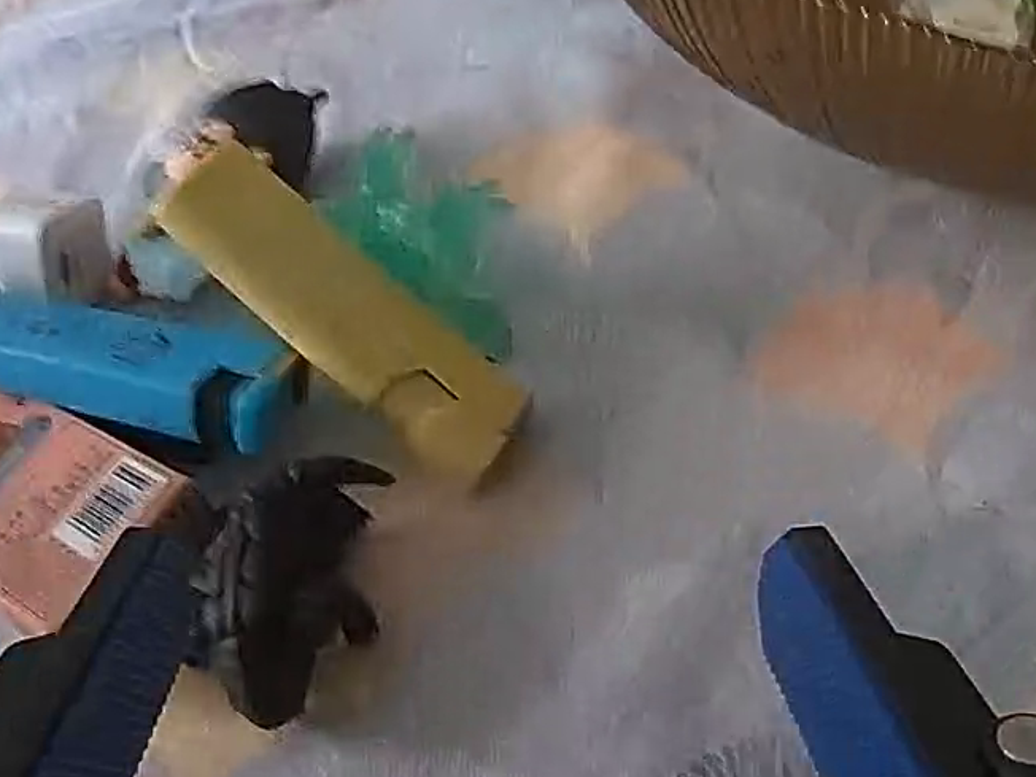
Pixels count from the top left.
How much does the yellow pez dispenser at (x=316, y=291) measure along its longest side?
About 77 mm, I think.

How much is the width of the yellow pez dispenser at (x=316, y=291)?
It measures about 22 mm.

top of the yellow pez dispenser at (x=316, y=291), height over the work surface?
Its top is 46 mm up.

